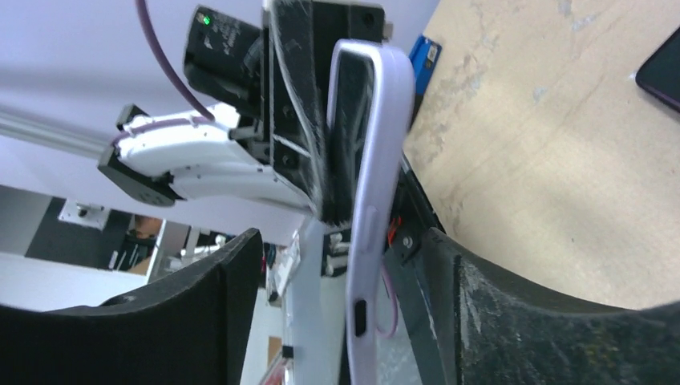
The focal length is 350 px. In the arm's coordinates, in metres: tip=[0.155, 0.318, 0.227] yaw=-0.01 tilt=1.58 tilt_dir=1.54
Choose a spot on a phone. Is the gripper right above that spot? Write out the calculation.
Phone: at (657, 76)
Going straight down, the gripper lands at: (646, 316)
Error right in the picture ≈ 0.091 m
Error up in the picture ≈ 0.135 m
Picture right, in the arm's axes = (cos(yaw), sin(yaw)) = (cos(-0.01), sin(-0.01)) = (1.000, -0.010)
Picture up, in the arm's axes = (-sin(yaw), cos(yaw)) = (0.010, 1.000)
Move = error right × picture right + error up × picture up = 0.091 × (1.000, -0.010) + 0.135 × (0.010, 1.000) = (0.092, 0.134) m
Target = tip + move = (0.155, 0.318) + (0.092, 0.134) = (0.247, 0.452) m
Length of the move = √(0.092² + 0.134²) = 0.163 m
Lined up (within 0.02 m)? 0.163 ≥ 0.02, so no
